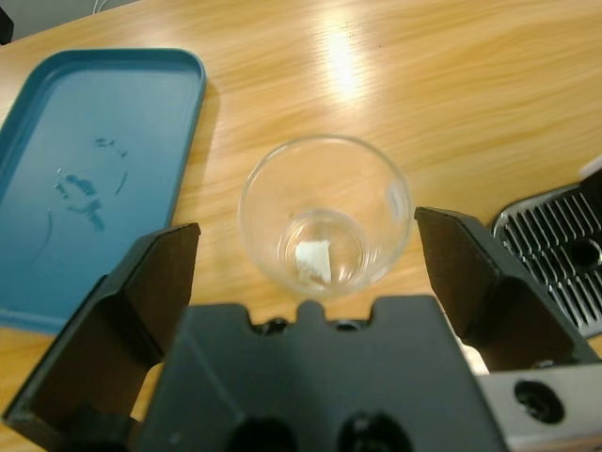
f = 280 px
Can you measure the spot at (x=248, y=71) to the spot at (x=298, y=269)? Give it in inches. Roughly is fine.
7 inches
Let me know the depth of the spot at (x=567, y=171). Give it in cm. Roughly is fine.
It's roughly 20 centimetres from the lens.
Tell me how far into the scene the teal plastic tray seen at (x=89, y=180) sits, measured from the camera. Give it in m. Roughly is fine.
That's 0.22 metres.
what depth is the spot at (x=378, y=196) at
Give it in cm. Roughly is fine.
I'd say 21 centimetres.
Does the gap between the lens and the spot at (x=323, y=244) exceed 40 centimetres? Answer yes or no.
No.
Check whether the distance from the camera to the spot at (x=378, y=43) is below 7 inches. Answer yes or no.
No.
